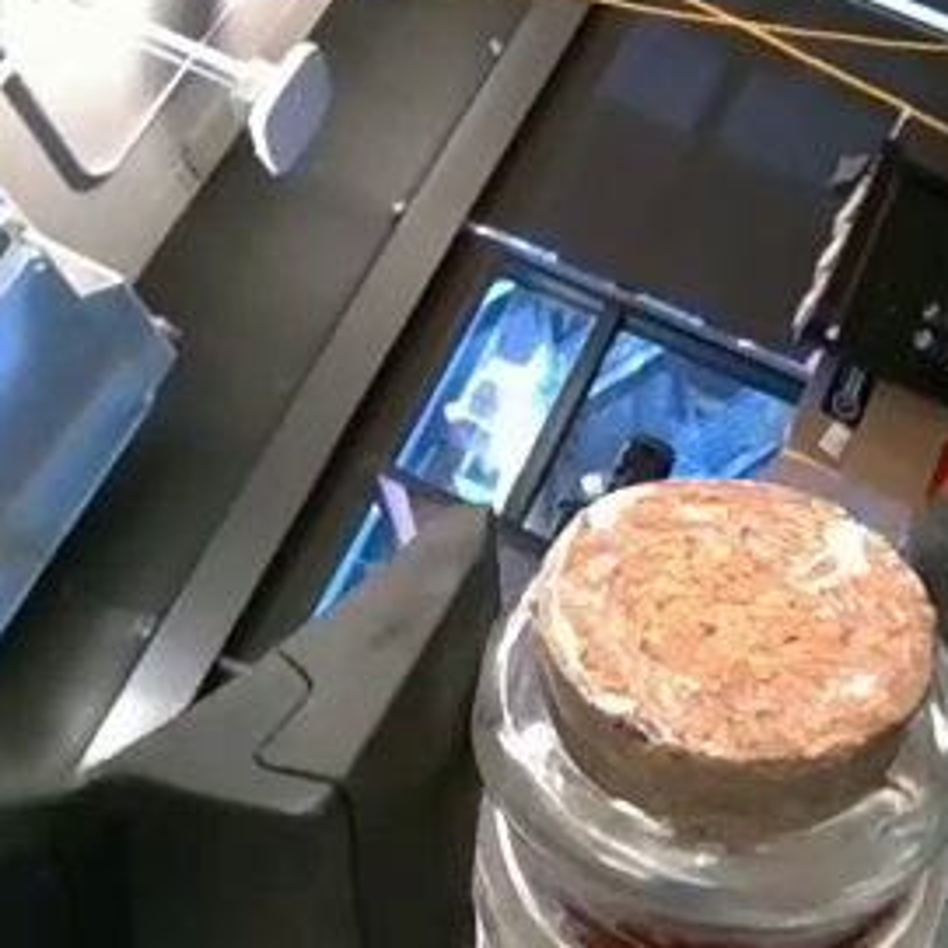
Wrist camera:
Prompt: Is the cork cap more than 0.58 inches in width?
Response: yes

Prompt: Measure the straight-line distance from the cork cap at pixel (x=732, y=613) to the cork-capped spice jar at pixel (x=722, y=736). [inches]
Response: roughly 0.5 inches

